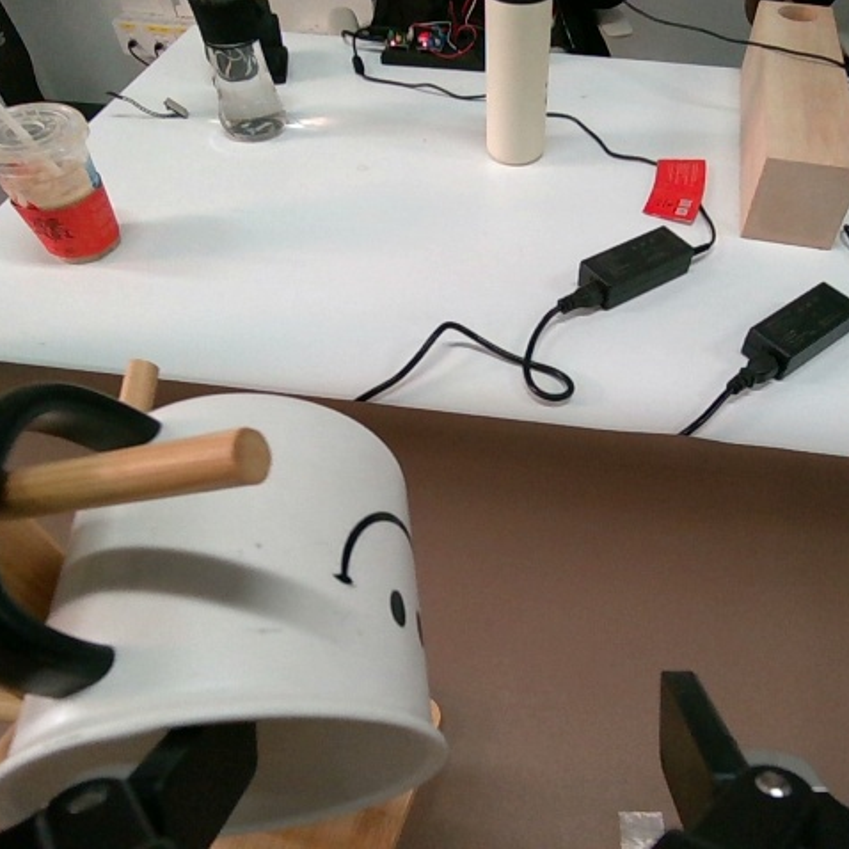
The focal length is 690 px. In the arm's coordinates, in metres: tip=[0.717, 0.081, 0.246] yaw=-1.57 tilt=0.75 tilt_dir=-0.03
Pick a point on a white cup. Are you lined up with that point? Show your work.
White cup: pixel (260, 604)
Spot straight below the gripper: (475, 839)
Error right in the picture ≈ -0.040 m
Error up in the picture ≈ 0.007 m
Picture right, in the arm's axes = (cos(yaw), sin(yaw)) = (cos(-1.57), sin(-1.57)) = (0.001, -1.000)
Picture up, in the arm's axes = (-sin(yaw), cos(yaw)) = (1.000, 0.001)
Move = error right · picture right + error up · picture up = -0.040 · (0.001, -1.000) + 0.007 · (1.000, 0.001) = (0.007, 0.040) m
Goal = tip + move = (0.717, 0.081) + (0.007, 0.040) = (0.724, 0.121) m
Distance to move = √(0.007² + 0.040²) = 0.041 m
Lined up (within 0.02 m)? 0.041 ≥ 0.02, so no
